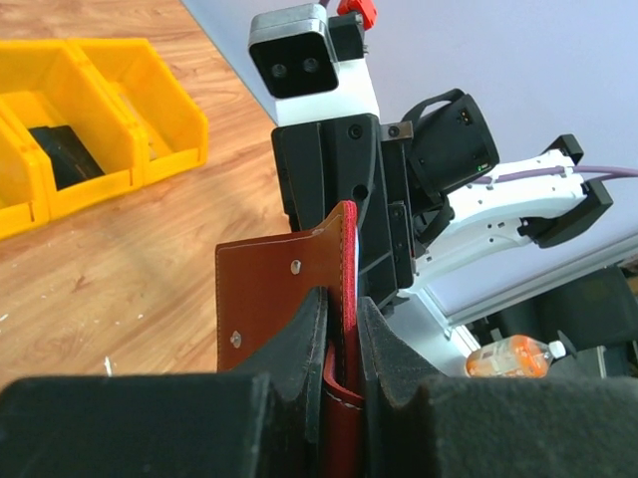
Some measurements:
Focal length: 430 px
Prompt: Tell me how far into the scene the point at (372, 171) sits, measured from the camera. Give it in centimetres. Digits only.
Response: 21.7

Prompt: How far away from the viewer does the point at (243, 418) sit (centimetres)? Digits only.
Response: 3.5

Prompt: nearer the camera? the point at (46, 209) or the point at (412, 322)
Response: point at (46, 209)

